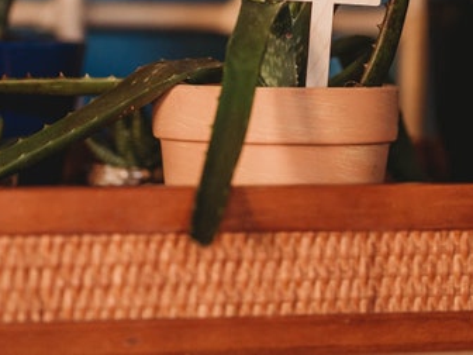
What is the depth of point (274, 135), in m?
1.12
